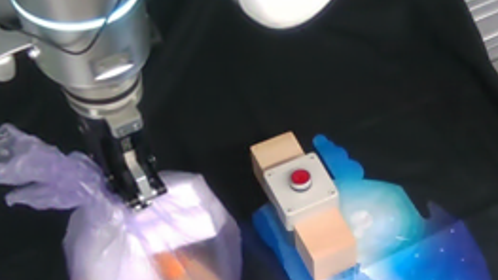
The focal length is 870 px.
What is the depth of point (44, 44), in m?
0.682
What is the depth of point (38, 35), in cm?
67.3
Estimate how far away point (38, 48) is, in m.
0.692
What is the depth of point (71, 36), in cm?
67.4
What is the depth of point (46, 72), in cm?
71.8
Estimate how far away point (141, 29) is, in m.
0.708
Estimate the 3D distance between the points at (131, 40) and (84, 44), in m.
0.041
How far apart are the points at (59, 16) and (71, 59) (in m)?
0.047
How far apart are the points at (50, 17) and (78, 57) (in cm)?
4.4
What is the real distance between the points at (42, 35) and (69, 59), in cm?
2.7
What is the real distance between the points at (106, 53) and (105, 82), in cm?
3.2
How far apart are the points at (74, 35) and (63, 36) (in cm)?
1.8
